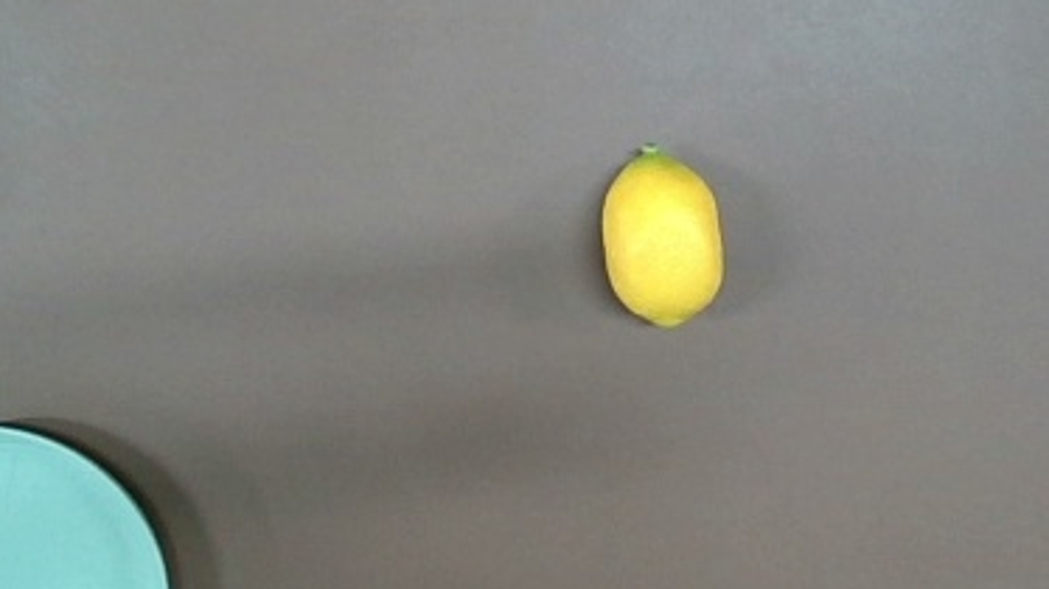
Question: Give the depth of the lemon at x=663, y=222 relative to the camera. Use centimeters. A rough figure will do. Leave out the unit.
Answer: 54

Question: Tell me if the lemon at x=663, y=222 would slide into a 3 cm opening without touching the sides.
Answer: no

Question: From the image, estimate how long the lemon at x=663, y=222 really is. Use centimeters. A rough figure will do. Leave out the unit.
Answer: 9

